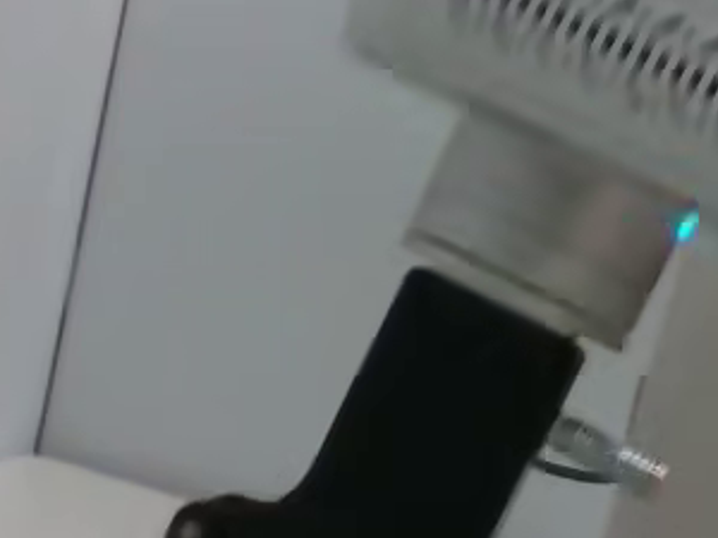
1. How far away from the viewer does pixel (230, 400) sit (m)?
0.954m
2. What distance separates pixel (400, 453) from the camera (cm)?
31.7cm
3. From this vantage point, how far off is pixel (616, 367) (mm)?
910mm
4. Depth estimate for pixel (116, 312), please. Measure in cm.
96.9cm
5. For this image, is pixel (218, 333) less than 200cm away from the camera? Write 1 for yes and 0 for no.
1
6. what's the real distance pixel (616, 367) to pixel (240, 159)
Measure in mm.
275mm
